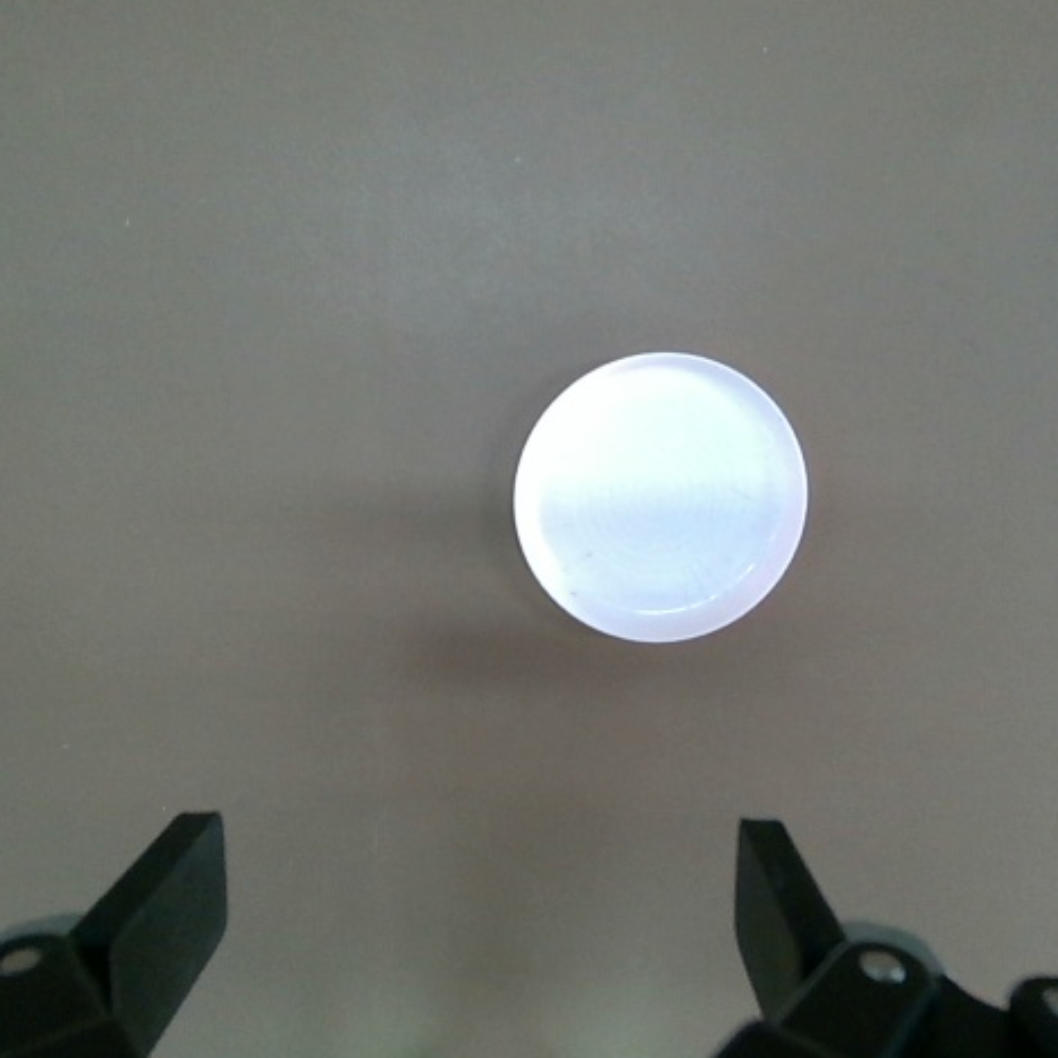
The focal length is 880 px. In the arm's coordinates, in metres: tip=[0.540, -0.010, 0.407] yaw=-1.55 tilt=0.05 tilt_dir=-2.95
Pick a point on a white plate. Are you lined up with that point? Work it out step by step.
White plate: pixel (658, 496)
Where the gripper would land: (516, 514)
Offset right in the picture ~ 0.091 m
Offset up in the picture ~ 0.009 m
Picture right, in the arm's axes = (cos(yaw), sin(yaw)) = (cos(-1.55), sin(-1.55)) = (0.021, -1.000)
Picture up, in the arm's axes = (-sin(yaw), cos(yaw)) = (1.000, 0.021)
Move = offset right * picture right + offset up * picture up = 0.091 * (0.021, -1.000) + 0.009 * (1.000, 0.021) = (0.011, -0.091) m
Target = tip + move = (0.540, -0.010) + (0.011, -0.091) = (0.551, -0.101) m
Distance to move = sqrt(0.011**2 + (-0.091)**2) = 0.092 m
Lined up (within 0.02 m)? 0.092 >= 0.02, so no
